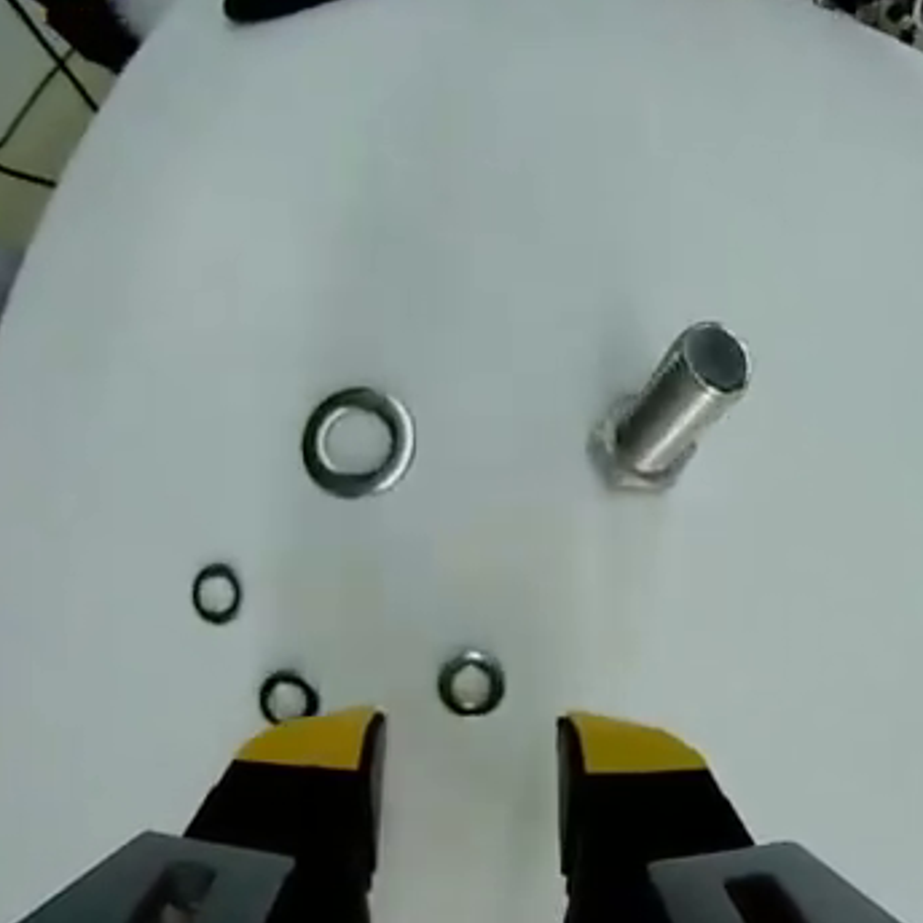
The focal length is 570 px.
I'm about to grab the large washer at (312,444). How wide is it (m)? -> Around 0.04 m
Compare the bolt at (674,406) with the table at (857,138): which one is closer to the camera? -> The bolt
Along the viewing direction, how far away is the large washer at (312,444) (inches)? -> Around 7 in
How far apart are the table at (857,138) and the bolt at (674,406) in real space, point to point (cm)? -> Around 27 cm
